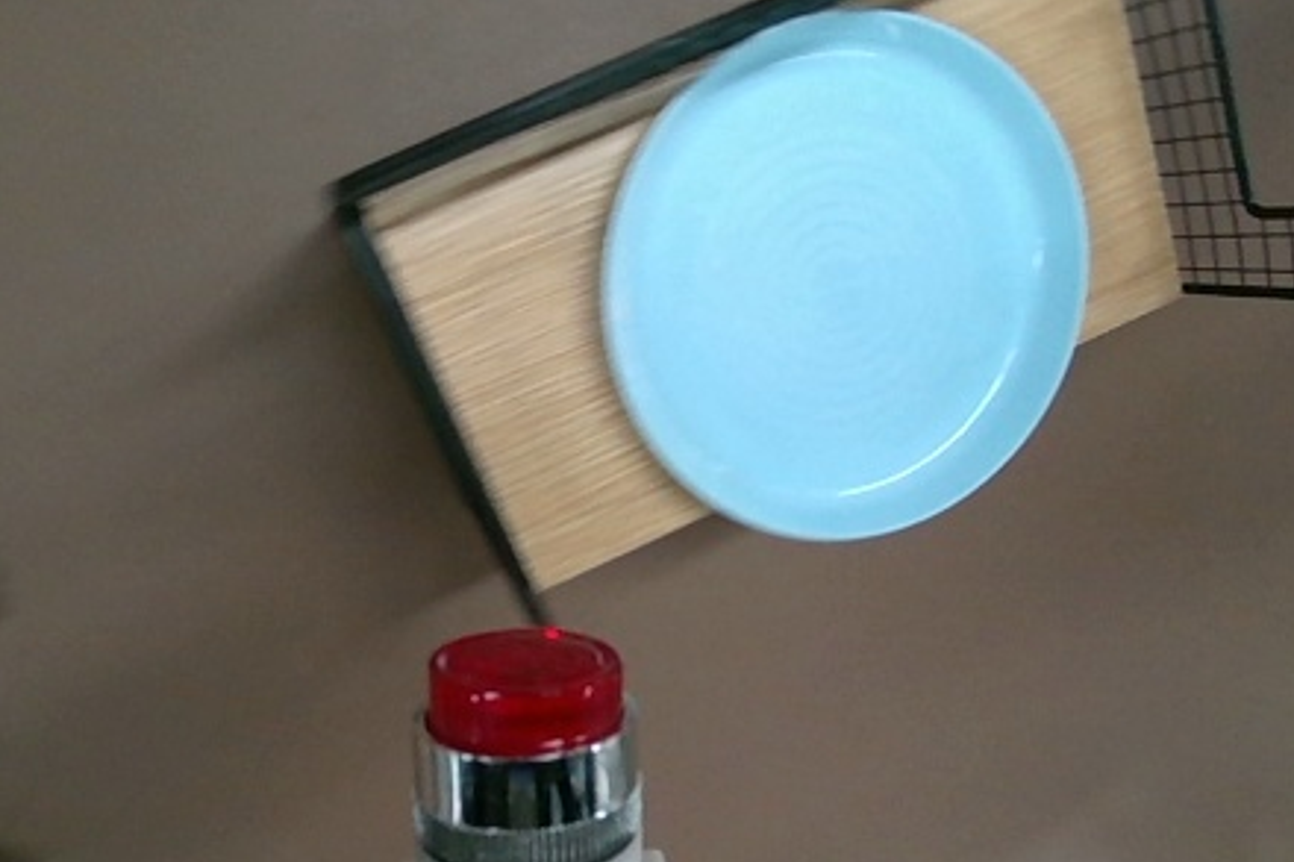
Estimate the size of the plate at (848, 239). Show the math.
True span: about 18.2 cm
Edge pixels: (845, 13), (845, 536)
Span in the image = 536 - 13 = 523 px
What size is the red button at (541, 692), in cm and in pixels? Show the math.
True span: about 2.2 cm
Edge pixels: (430, 692), (622, 692)
Span in the image = 622 - 430 = 192 px
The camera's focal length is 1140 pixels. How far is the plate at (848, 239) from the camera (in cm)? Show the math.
Depth = focal length * true span / span in the image = 1140 * 18.2 / 523 = 39.7 cm
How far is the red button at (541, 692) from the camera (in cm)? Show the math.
Depth = focal length * true span / span in the image = 1140 * 2.2 / 192 = 13.1 cm
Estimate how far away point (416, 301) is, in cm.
38.9
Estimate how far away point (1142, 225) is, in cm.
44.4
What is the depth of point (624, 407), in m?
0.415
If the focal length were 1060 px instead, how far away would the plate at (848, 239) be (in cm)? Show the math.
Depth = focal length * true span / span in the image = 1060 * 18.2 / 523 = 36.9 cm
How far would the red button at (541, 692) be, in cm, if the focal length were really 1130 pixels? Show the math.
Depth = focal length * true span / span in the image = 1130 * 2.2 / 192 = 12.9 cm
